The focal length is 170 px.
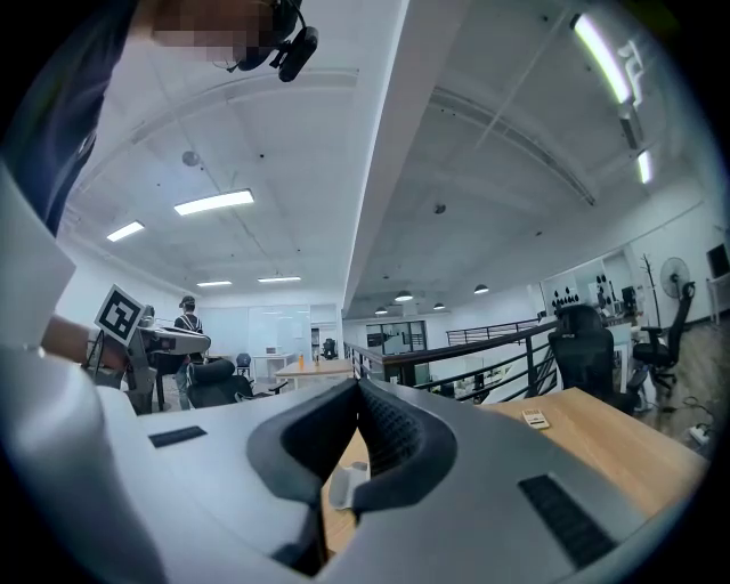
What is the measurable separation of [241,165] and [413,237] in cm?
380.9

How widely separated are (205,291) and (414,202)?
6.674m

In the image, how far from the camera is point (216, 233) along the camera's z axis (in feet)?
10.214

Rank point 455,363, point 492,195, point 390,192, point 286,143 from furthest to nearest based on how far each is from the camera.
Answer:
point 455,363
point 492,195
point 286,143
point 390,192

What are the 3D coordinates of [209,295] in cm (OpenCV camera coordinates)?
(-509.6, 5.1, 460.7)

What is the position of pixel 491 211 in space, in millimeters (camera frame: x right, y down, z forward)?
(2831, -1838, 3098)

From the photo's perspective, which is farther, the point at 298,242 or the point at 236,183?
the point at 298,242

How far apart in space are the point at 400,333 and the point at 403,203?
4560mm

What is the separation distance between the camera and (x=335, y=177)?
2414 millimetres

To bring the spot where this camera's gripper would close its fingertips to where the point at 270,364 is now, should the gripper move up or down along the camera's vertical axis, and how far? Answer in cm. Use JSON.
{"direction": "down", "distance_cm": 196.1}

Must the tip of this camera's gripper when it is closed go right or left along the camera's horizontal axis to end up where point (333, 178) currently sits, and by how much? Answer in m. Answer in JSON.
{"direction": "left", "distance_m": 0.465}

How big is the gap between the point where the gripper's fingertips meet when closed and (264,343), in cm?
551.1

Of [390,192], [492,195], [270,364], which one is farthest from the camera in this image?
[270,364]

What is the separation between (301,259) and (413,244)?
10.648 feet

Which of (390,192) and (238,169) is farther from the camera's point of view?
(238,169)

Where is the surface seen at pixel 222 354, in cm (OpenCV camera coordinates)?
(-416.0, 177.4, 414.7)

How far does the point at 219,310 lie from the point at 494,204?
7.890m

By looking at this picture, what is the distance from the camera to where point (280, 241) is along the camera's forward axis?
3931mm

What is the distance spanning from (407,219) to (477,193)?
150.2 centimetres

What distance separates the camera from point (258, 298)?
4.991 metres

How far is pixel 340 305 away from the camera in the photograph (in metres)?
5.506

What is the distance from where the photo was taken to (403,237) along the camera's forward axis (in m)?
4.113

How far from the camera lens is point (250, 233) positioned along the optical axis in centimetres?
327.2

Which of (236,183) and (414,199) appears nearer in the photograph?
(236,183)

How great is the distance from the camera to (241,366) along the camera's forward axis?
3.986m

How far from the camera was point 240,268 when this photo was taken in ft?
15.654

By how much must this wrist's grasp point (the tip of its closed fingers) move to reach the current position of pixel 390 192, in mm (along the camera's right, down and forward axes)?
(206, -796, 1032)
